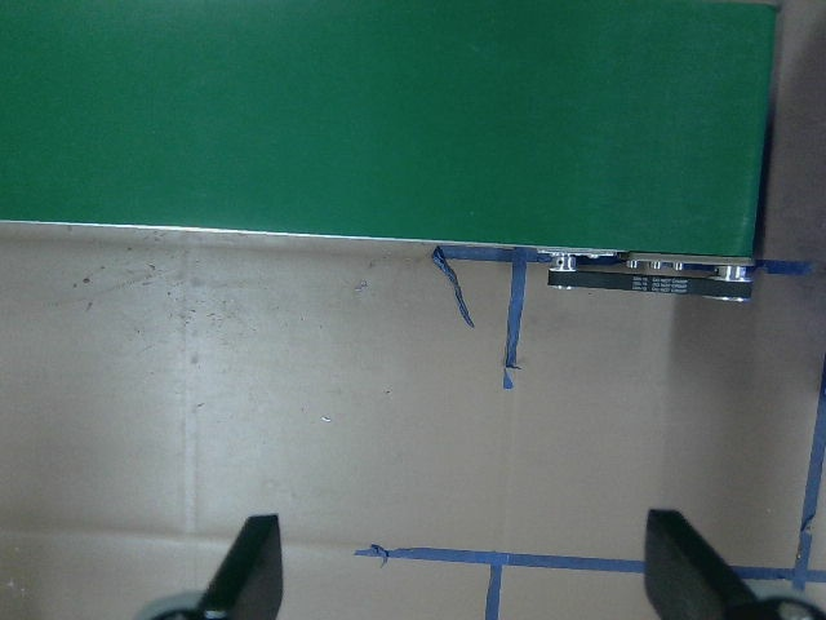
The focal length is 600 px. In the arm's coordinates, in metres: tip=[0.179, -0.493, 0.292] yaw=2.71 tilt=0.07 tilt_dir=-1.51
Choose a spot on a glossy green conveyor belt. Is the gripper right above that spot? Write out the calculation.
Glossy green conveyor belt: pixel (589, 123)
Going straight down, the gripper lands at: (445, 364)
Offset right in the image ≈ 0.090 m
Offset up in the image ≈ 0.159 m
Image right, in the arm's axes = (cos(yaw), sin(yaw)) = (cos(2.71), sin(2.71)) = (-0.908, 0.418)
Image up, in the arm's axes = (-sin(yaw), cos(yaw)) = (-0.418, -0.908)
Move = offset right * image right + offset up * image up = 0.090 * (-0.908, 0.418) + 0.159 * (-0.418, -0.908) = (-0.148, -0.107) m
Goal = tip + move = (0.179, -0.493) + (-0.148, -0.107) = (0.031, -0.600) m
Distance to move = sqrt((-0.148)^2 + (-0.107)^2) = 0.183 m
Lined up (within 0.02 m)? 0.183 >= 0.02, so no
